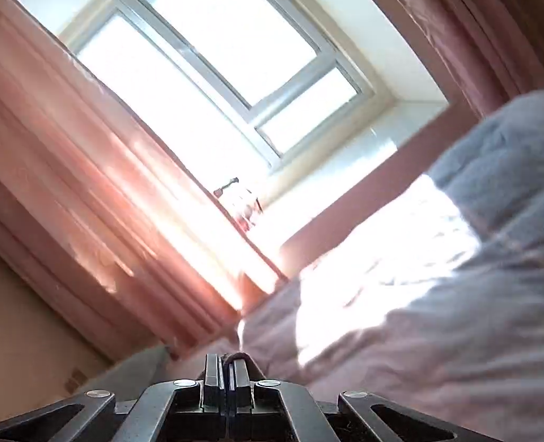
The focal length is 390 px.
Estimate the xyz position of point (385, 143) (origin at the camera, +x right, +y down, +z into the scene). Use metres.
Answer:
(0.573, -0.395, 1.919)

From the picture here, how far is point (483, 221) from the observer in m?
0.817

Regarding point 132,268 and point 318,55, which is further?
point 318,55

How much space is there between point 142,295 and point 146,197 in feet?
1.549

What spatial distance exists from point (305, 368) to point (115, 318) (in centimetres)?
131.1

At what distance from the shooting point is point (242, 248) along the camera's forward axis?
5.709 feet

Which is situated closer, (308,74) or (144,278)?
(144,278)

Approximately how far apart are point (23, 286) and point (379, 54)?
238.0 centimetres

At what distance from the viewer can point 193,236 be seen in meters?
1.717

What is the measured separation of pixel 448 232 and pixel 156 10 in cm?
219.8

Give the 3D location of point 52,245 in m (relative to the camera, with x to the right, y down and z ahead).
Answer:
(-1.045, 0.095, 1.685)

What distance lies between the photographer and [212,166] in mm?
2511

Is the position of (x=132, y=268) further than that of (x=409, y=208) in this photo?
Yes

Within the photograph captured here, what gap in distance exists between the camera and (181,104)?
2.389m

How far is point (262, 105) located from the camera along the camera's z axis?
2438 millimetres

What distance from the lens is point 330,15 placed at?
2247 mm

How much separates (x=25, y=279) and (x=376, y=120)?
2226 mm

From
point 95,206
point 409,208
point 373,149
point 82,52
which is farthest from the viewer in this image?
point 82,52

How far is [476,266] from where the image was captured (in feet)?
2.413

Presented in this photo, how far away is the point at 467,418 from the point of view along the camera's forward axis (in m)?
0.494

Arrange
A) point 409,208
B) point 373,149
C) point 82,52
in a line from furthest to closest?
point 82,52, point 373,149, point 409,208

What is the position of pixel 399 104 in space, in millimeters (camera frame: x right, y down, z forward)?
(792, -726, 2287)

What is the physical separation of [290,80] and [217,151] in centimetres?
65.2
